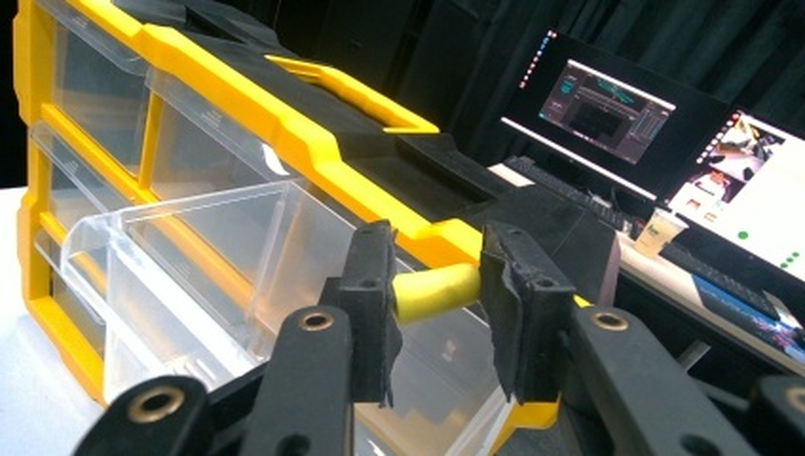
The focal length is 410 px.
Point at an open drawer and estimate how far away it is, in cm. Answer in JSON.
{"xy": [238, 276], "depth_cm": 18.2}
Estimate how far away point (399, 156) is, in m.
0.221
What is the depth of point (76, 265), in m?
0.112
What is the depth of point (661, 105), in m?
1.264
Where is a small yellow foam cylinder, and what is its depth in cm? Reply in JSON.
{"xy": [435, 289], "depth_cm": 9.7}
